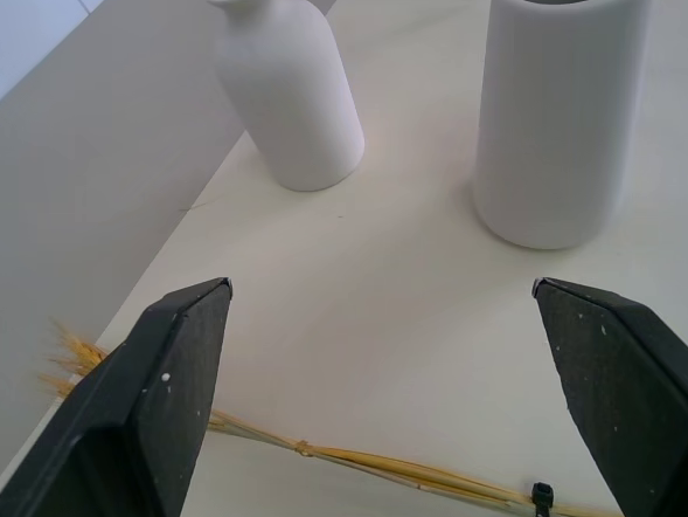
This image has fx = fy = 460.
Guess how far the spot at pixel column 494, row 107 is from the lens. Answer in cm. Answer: The camera is 20.8cm from the spot at pixel column 494, row 107.
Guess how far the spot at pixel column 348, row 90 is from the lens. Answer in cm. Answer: The camera is 31.3cm from the spot at pixel column 348, row 90.
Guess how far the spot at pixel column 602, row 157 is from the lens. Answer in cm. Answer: The camera is 21.2cm from the spot at pixel column 602, row 157.
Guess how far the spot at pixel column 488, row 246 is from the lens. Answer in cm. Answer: The camera is 27.1cm from the spot at pixel column 488, row 246.
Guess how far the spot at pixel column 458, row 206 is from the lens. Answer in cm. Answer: The camera is 29.2cm from the spot at pixel column 458, row 206.
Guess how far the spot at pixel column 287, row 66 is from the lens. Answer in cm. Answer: The camera is 25.9cm from the spot at pixel column 287, row 66.
